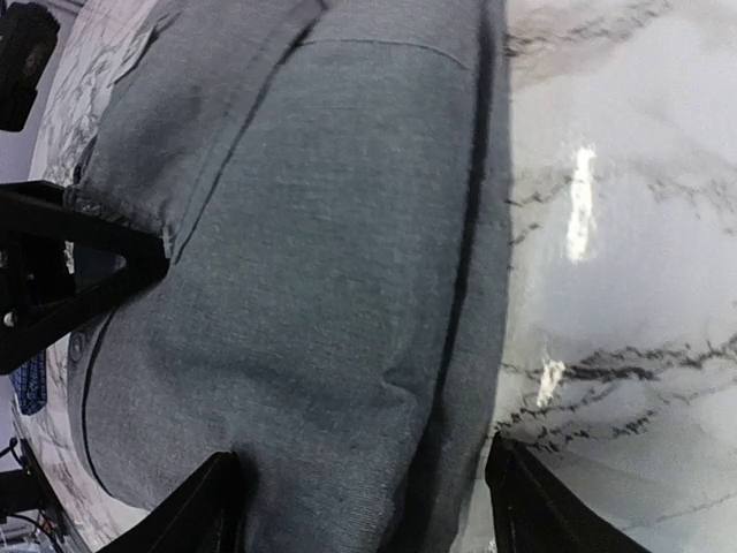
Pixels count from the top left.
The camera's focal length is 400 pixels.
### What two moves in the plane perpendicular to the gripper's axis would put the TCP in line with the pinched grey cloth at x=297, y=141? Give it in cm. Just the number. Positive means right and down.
[-2.0, -7.3]

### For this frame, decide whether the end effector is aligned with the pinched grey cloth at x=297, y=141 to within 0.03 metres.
nope

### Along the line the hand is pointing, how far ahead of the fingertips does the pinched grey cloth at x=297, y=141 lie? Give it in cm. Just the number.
6.4

